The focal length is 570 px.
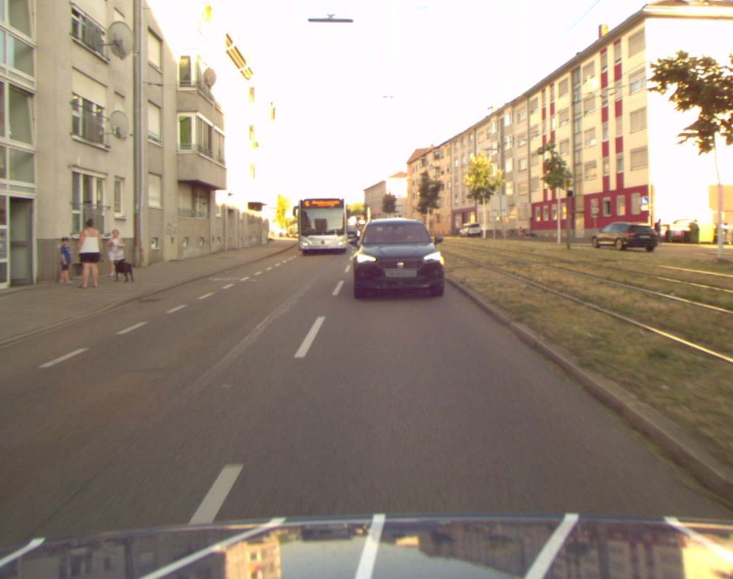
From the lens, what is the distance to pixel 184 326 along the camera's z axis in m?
9.83

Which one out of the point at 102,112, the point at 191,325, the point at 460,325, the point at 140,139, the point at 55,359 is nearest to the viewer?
the point at 55,359

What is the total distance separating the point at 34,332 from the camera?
9.51m

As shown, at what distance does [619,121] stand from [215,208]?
3087 centimetres

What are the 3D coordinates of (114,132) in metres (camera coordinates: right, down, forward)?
(-7.44, -4.68, 16.60)

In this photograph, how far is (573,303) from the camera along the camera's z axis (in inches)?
391

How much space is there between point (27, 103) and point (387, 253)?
10026 millimetres

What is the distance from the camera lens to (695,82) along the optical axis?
16.4m

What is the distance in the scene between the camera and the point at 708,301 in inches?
386

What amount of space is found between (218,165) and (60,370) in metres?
21.5

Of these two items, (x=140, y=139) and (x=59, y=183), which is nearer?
(x=59, y=183)

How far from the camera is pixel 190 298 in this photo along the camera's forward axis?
13.6m

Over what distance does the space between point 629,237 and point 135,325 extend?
24.8 m

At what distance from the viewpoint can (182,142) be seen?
24112 mm

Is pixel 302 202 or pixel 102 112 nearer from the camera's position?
pixel 102 112

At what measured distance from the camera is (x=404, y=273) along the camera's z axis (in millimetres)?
12100

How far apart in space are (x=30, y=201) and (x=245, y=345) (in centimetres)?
955

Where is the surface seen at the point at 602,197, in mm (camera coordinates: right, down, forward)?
(19236, -7618, 45113)

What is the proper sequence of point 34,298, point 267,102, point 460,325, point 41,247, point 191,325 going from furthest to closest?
point 267,102 > point 41,247 > point 34,298 > point 191,325 > point 460,325

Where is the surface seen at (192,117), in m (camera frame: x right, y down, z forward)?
(-7.43, -7.41, 23.95)

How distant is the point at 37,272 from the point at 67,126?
392 centimetres

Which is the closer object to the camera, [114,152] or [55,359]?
[55,359]

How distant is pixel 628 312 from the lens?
8791 millimetres
